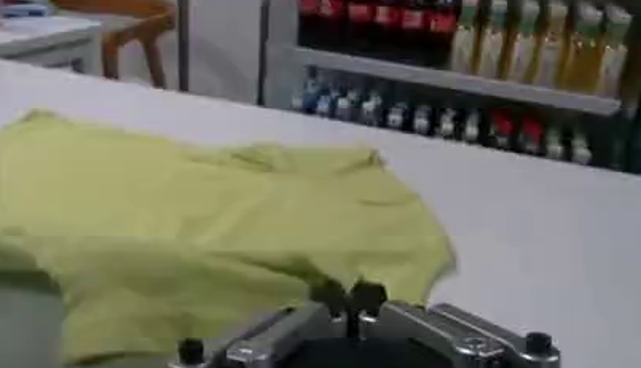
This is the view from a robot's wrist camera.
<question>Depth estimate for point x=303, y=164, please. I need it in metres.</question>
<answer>0.606 m</answer>
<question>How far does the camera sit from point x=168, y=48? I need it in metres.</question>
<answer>2.255 m</answer>
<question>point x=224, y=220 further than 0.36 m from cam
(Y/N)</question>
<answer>Y</answer>
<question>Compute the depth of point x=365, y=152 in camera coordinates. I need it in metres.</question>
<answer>0.640 m</answer>
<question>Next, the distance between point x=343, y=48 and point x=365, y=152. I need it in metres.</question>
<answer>0.871 m</answer>
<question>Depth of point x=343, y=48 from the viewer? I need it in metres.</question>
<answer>1.444 m</answer>
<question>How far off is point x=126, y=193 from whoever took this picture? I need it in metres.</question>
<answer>0.512 m</answer>
